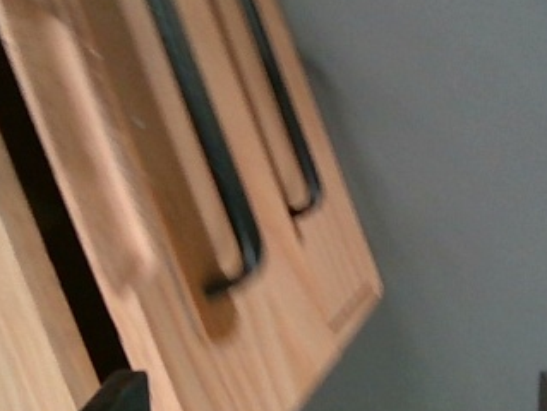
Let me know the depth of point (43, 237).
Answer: 28.3 centimeters.
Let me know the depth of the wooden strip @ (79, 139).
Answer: 27.3 centimeters.
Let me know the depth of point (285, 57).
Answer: 52.1 centimeters.
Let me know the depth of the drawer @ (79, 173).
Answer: 27.0 centimeters.
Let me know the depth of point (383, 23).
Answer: 51.1 centimeters.
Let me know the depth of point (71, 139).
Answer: 27.1 centimeters.
